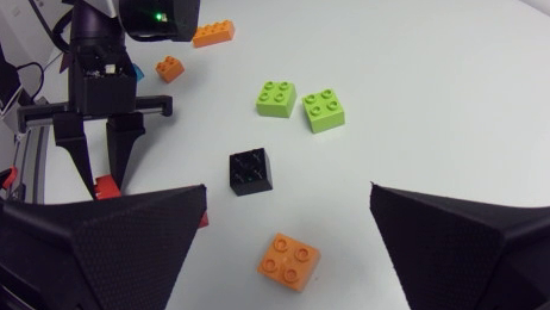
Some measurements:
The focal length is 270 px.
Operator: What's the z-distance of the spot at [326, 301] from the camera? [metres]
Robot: 0.166
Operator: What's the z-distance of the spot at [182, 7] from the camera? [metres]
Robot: 0.177
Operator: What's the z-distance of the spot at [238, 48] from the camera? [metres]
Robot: 0.365
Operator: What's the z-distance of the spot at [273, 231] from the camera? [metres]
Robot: 0.206
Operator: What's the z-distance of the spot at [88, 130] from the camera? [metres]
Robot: 0.351
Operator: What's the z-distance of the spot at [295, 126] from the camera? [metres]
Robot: 0.258
